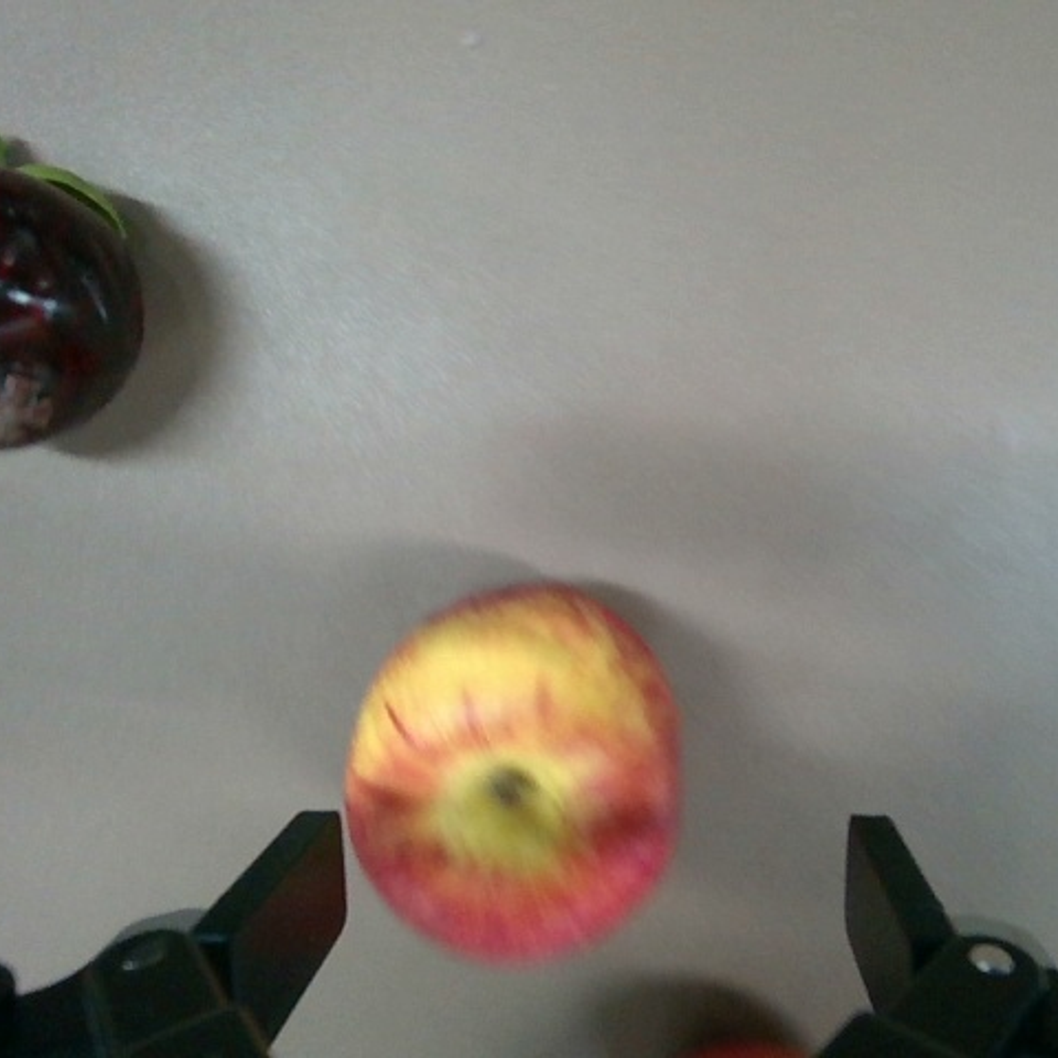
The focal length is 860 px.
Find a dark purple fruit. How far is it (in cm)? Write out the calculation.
Location: (23, 298)
Opposite edges: (40, 177), (40, 439)
Size in the image = 439 - 177 = 262 px
Actual size ~ 5.2 cm
Distance = focal length * actual size / size in the image = 860 * 5.2 / 262 = 17.1 cm
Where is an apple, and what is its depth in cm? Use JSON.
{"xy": [514, 801], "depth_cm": 16.2}
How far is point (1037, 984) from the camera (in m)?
0.100
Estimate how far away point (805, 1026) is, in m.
0.239
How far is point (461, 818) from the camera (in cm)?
16.2
